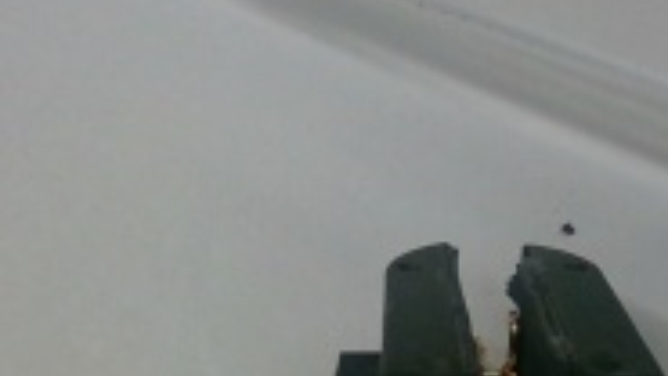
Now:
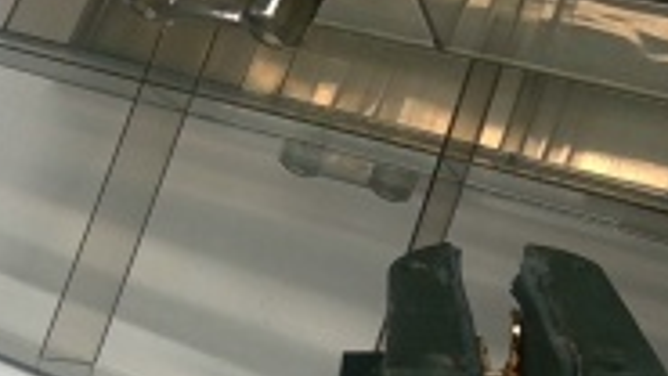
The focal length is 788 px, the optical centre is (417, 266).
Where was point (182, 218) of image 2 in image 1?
out of view
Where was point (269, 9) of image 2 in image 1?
out of view
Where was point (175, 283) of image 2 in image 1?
out of view
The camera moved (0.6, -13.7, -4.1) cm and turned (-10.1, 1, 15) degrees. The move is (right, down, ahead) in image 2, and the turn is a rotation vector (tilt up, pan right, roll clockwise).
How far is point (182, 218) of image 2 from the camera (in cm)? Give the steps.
Match in image 1: out of view, so can't triangulate
Depth ≈ 22.3 cm
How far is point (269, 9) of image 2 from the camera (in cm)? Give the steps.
Match in image 1: out of view, so can't triangulate
Depth ≈ 12.5 cm
